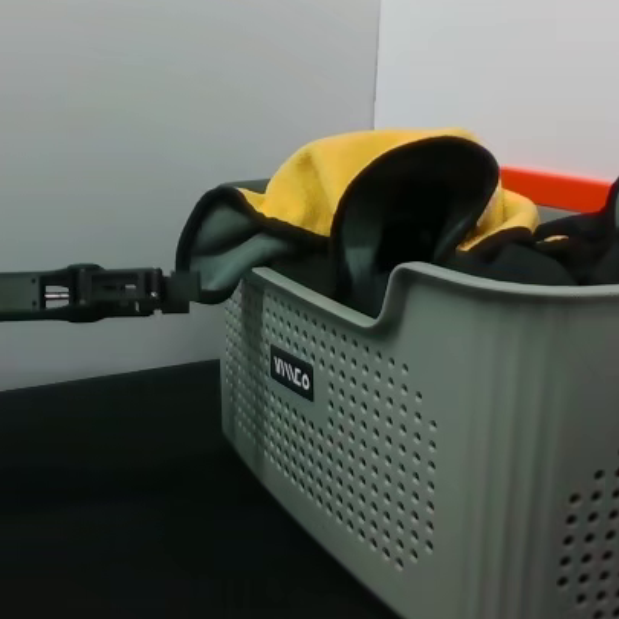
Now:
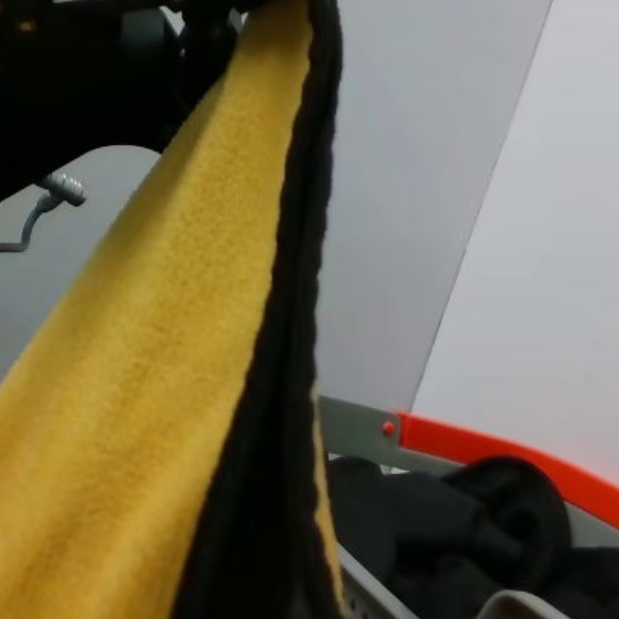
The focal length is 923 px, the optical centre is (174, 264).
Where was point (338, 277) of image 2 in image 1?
[272, 73]
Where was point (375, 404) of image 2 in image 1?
hidden
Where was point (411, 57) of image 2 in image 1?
out of view
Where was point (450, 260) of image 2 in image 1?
[367, 26]
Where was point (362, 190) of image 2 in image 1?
out of view
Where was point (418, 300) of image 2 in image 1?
[349, 71]
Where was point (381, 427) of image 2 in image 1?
hidden
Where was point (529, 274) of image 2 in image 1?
[434, 15]
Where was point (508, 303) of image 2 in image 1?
[424, 48]
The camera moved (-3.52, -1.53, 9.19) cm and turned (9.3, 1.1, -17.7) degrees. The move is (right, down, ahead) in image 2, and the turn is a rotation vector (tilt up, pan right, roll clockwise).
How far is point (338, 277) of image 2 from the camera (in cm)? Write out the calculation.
Same point in image 1: (272, 73)
Lens distortion: small
With the camera's turn undone = (272, 73) rotated by (-9.3, -1.1, 17.7) degrees = (282, 259)
Disparity in x = 282 - 338 = -56 px
Pixels from centre = 282 - 174 = 108 px
Depth = (focal length * move right - pixels from centre * move ahead) / disparity = (923 * (-3.52) - 108 * 9.19) / (-56) = (-3248.96 - 992.52) / (-56) = -4241.48 / (-56) = 75.7 cm
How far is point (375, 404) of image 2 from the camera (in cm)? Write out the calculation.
Same point in image 1: hidden, so can't triangulate
Estimated depth ~ 79.1 cm
